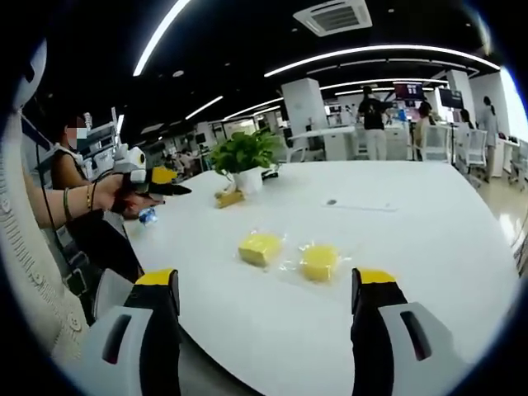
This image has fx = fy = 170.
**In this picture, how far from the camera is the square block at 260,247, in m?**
0.422 metres

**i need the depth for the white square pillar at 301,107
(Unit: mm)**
5092 millimetres

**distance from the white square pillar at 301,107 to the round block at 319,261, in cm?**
571.8 centimetres

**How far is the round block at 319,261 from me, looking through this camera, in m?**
0.330 metres

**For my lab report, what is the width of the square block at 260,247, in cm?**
10.4 centimetres

